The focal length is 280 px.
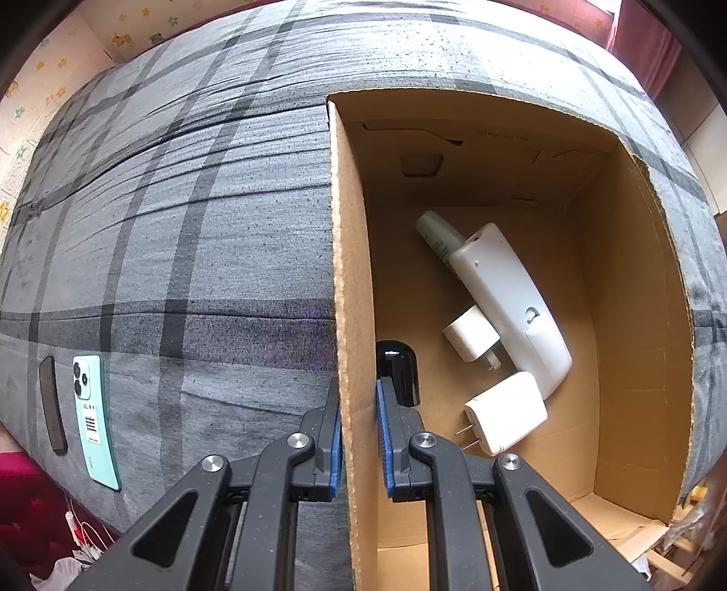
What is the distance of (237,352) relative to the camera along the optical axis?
205mm

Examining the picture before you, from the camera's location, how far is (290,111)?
0.262m

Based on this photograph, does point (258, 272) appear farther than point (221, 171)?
No

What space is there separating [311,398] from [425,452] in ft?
0.437

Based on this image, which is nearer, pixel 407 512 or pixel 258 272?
pixel 407 512

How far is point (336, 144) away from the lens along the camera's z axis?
10.9 cm

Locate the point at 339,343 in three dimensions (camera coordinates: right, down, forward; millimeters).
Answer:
(-6, 9, 90)

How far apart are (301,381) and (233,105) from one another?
36.5cm

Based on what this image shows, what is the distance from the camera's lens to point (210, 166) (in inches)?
9.83

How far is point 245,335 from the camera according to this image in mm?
207

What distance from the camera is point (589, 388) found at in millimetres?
175

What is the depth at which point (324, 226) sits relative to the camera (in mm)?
222

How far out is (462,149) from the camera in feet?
0.499

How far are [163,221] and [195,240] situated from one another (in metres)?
0.064

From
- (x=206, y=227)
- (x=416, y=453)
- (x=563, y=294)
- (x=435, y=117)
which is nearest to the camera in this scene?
(x=416, y=453)

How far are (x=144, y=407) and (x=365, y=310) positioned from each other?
0.782 ft

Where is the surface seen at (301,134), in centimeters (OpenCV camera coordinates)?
(-6.1, -19.1, 24.9)

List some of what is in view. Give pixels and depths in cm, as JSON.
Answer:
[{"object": "cardboard box", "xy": [352, 273], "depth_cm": 10.8}]
